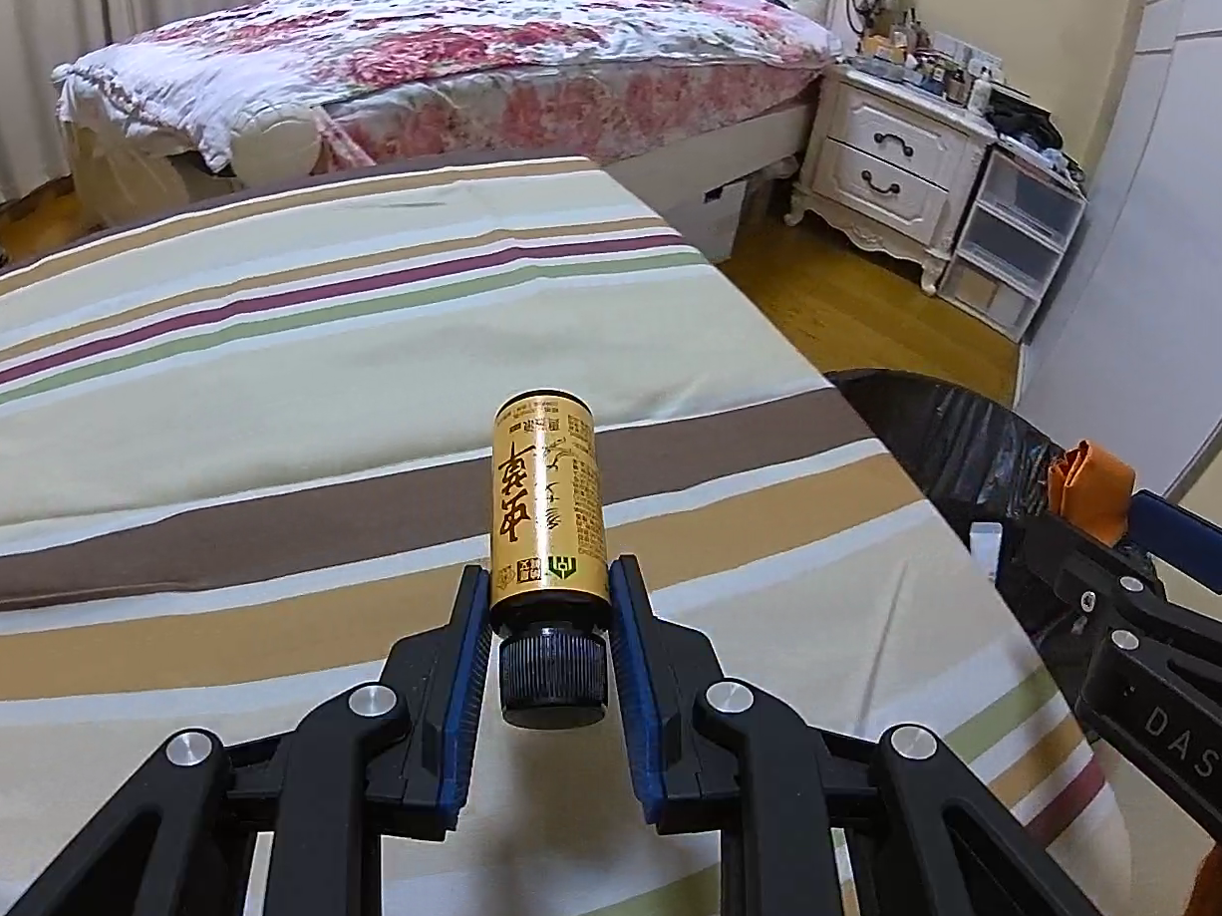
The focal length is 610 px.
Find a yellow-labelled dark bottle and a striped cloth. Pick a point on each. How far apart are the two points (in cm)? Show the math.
Yellow-labelled dark bottle: pixel (548, 543), depth ≈ 11.2 cm
Striped cloth: pixel (171, 484), depth ≈ 18.1 cm
Gap across the image ≈ 12.9 cm
Depth gap = 18.1 − 11.2 = 6.9 cm
Distance = √(gap across the image² + depth gap²) = √(12.9² + 6.9²) = 14.6 cm
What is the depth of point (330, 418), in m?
0.206
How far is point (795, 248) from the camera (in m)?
1.670
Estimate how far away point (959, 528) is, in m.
0.344
